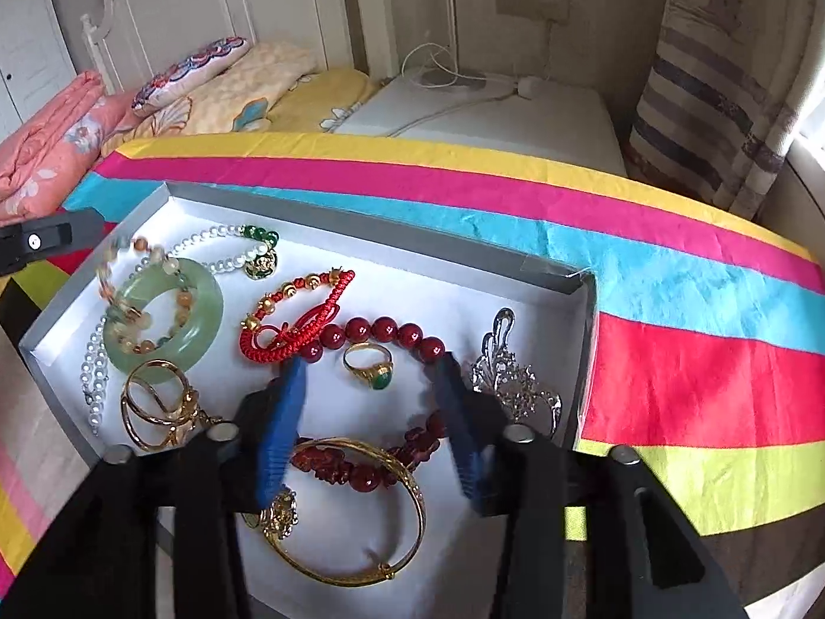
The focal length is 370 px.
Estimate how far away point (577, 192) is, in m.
0.22
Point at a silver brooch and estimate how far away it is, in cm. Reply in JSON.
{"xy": [511, 375], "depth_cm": 13.0}
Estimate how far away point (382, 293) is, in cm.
18.3
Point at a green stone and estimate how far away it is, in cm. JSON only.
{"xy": [369, 365], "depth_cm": 15.7}
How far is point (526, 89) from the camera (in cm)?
63.1
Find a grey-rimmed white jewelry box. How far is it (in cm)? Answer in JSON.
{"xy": [369, 230], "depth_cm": 18.5}
